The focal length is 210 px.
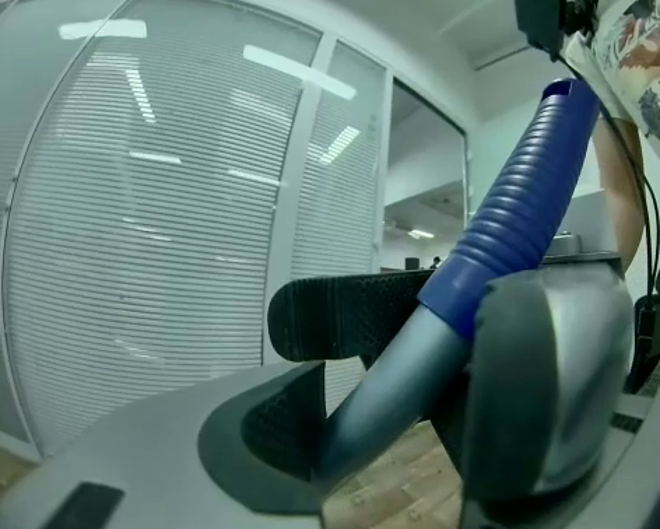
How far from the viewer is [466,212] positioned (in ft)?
4.881

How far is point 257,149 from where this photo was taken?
83.9 centimetres

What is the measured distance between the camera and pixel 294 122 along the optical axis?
887mm

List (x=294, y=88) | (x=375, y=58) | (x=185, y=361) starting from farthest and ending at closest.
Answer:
1. (x=375, y=58)
2. (x=294, y=88)
3. (x=185, y=361)

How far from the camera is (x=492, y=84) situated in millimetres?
1455

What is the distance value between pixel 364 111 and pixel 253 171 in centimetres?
72.3

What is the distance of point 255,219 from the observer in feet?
2.797

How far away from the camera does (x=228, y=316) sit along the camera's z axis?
0.817m

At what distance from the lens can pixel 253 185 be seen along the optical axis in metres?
0.844

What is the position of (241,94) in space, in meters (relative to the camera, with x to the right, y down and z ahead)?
(-0.434, -0.753, 0.788)

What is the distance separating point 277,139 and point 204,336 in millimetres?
872

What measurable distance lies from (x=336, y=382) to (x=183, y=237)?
918 millimetres

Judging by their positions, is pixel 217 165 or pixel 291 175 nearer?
pixel 217 165

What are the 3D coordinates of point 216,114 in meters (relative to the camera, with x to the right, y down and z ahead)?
(-0.511, -0.624, 0.756)

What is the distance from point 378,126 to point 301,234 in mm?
788

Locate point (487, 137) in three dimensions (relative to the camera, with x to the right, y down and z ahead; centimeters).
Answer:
(126.6, -106.6, 127.5)

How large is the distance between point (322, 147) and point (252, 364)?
3.353 feet

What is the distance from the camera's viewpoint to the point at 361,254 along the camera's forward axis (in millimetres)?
1038

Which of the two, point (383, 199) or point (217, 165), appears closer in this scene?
point (217, 165)

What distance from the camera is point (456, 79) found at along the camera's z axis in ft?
4.671

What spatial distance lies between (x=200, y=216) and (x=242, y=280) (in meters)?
0.297

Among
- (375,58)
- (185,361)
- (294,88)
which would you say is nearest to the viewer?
(185,361)

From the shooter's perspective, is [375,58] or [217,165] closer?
[217,165]
